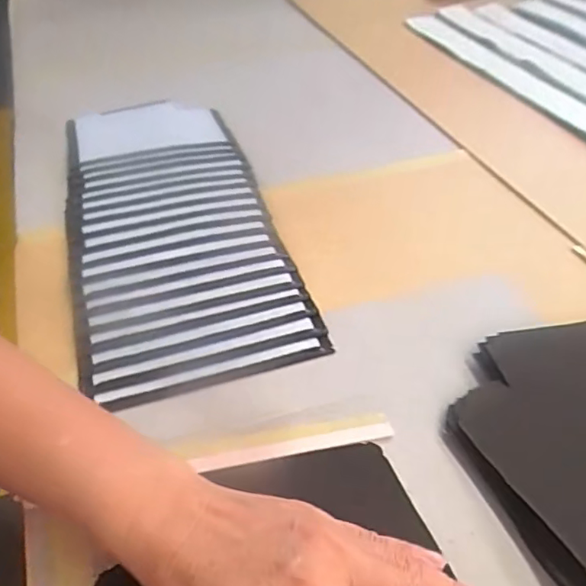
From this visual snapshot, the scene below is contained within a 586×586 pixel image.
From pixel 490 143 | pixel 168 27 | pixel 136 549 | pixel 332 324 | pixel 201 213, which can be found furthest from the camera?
pixel 168 27

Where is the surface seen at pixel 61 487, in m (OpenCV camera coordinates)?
(-0.108, 0.091, 0.264)

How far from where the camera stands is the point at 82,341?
1.318ft

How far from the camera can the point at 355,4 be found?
699 mm

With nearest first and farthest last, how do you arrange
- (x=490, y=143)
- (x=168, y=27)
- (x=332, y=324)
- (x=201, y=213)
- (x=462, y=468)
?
(x=462, y=468), (x=332, y=324), (x=201, y=213), (x=490, y=143), (x=168, y=27)

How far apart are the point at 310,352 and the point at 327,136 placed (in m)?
0.792

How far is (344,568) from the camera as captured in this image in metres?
0.241

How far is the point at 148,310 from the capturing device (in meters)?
0.420

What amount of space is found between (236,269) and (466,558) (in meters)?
0.265

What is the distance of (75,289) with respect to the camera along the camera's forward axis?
436 mm

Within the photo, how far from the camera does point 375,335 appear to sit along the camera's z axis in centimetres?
41.2

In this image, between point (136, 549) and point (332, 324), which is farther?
point (332, 324)

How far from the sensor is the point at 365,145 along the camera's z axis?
3.384ft

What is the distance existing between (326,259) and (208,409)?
1.244 feet

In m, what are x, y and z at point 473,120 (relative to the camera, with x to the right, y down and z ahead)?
(0.234, -0.224, 0.723)

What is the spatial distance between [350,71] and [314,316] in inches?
22.82

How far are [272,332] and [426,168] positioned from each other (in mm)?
298

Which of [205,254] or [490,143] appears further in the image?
[490,143]

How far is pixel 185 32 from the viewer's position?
3.201 ft

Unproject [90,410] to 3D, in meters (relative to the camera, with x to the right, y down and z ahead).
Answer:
(-0.104, 0.060, 0.290)

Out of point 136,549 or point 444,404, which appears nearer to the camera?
point 136,549

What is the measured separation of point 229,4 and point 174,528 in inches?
32.08

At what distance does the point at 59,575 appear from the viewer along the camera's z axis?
0.951 feet
